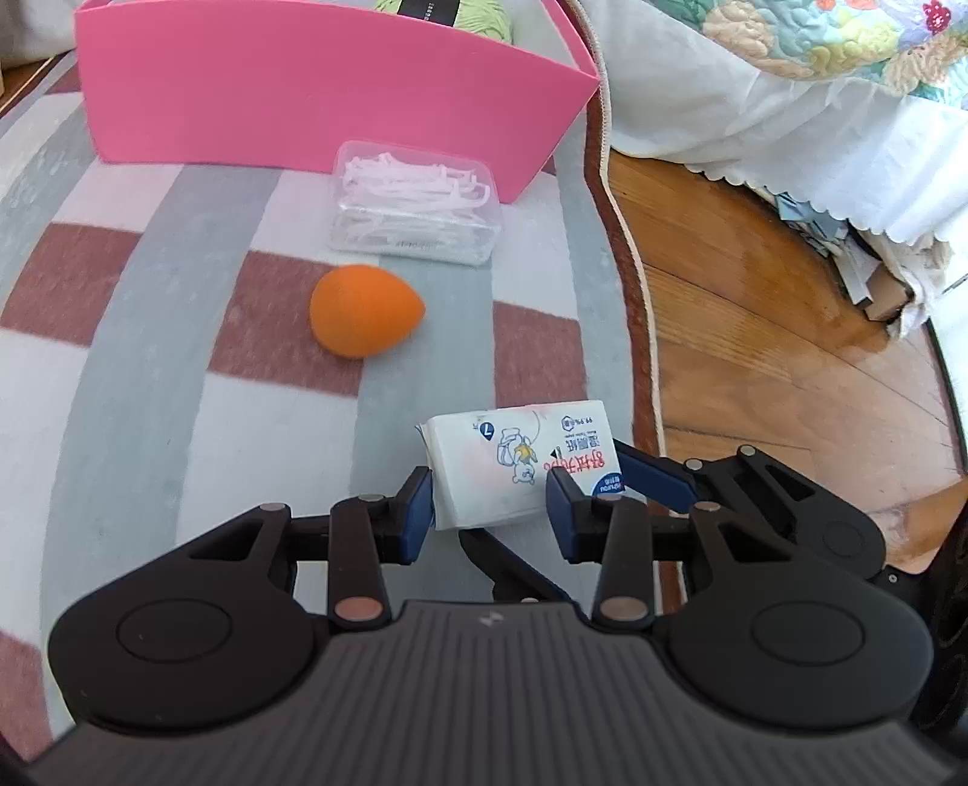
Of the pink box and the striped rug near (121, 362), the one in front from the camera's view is the striped rug.
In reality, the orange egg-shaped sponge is 4.5 cm wide.
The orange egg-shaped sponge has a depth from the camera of 17.4 cm.
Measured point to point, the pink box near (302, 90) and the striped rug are 15.4 cm apart.
